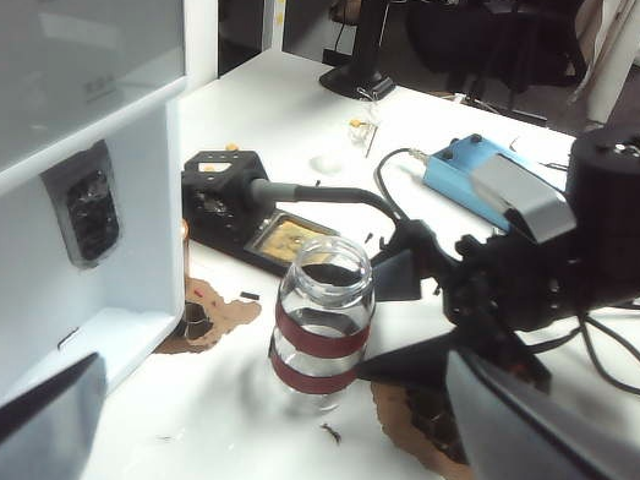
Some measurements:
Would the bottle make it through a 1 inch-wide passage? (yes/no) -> no
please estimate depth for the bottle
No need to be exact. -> 13 inches
